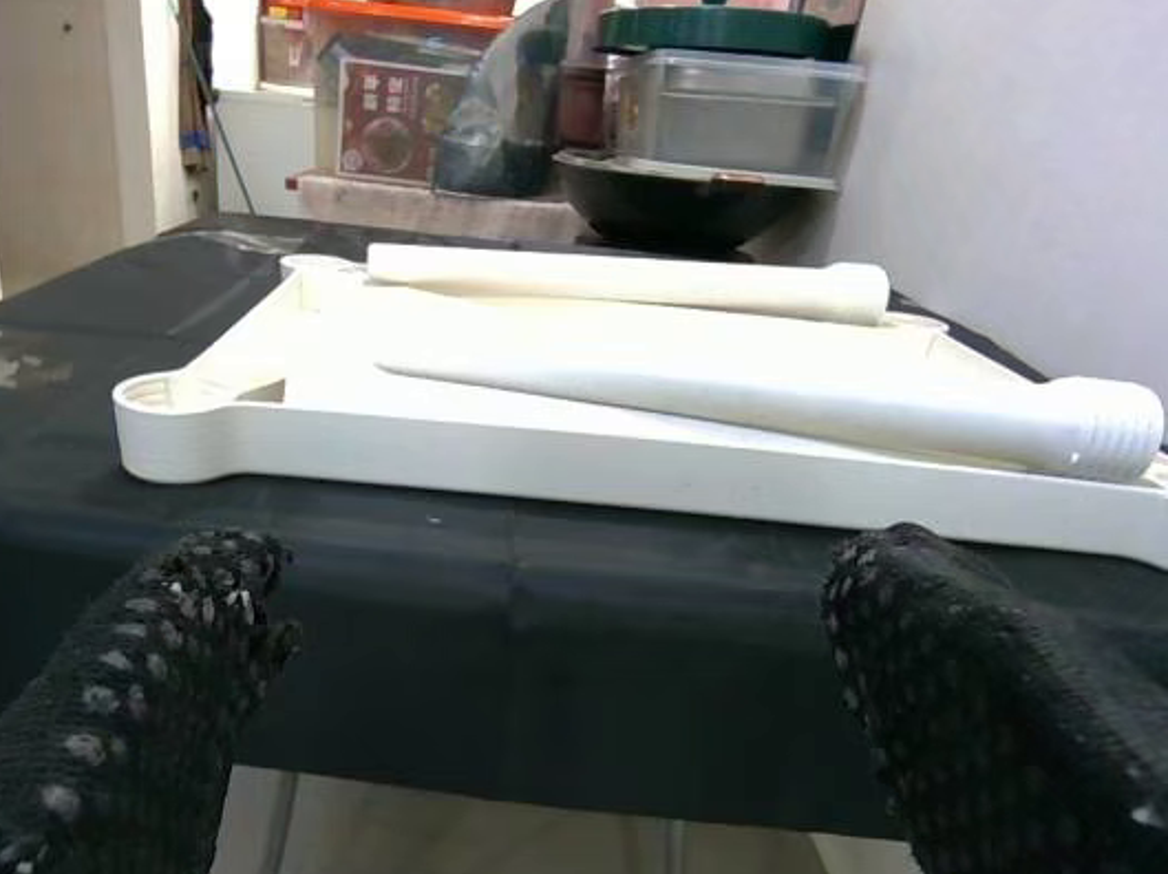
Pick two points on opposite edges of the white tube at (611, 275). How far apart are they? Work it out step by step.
Real size: about 37.9 cm
Endpoints: (369, 257), (889, 296)
Size in pixels = sqrt((889 - 369)^2 + (296 - 257)^2) = 521 px
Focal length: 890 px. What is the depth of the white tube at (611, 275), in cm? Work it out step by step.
Distance = focal length * real size / size in pixels = 890 * 37.9 / 521 = 64.7 cm
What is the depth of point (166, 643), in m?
0.076
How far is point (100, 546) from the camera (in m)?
0.323
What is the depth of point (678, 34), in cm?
111.4
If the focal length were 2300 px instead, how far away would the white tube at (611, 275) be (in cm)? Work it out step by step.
Distance = focal length * real size / size in pixels = 2300 * 37.9 / 521 = 167.3 cm
